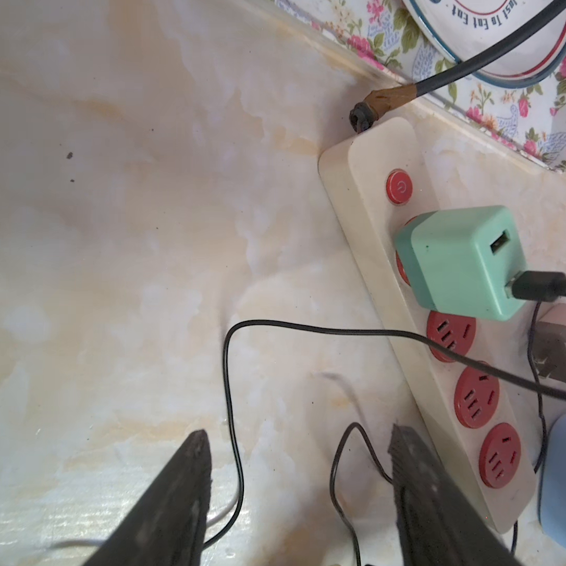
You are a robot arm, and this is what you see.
Quick one: lateral offset from the jaws to the teal plug adapter at (461, 254) (centimeters)? No need to be exact.
7 to the right
Quick one: lateral offset from the jaws to the power strip at (357, 165) (centimeters)? No need to be exact.
3 to the right
Range to the power strip at (357, 165) (centimeters)? No need to be exact. Number only.
17
in gripper-cam coordinates, is the teal plug adapter at (461, 254) an up move or a down move?
up
